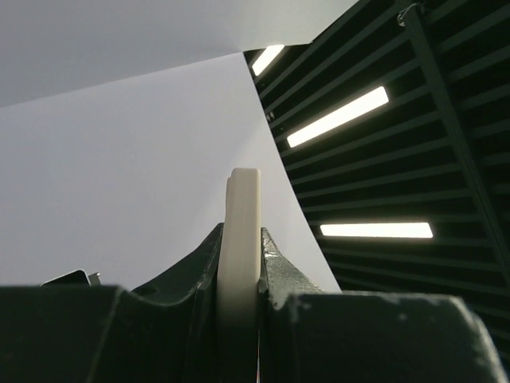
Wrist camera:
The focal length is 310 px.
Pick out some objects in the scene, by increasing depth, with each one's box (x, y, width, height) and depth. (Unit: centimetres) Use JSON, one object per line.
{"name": "rectangular ceiling light", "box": [287, 86, 102, 62], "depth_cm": 205.5}
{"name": "rectangular ceiling light", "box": [320, 223, 113, 15], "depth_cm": 226.3}
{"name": "rectangular ceiling light", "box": [252, 45, 32, 31], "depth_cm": 292.6}

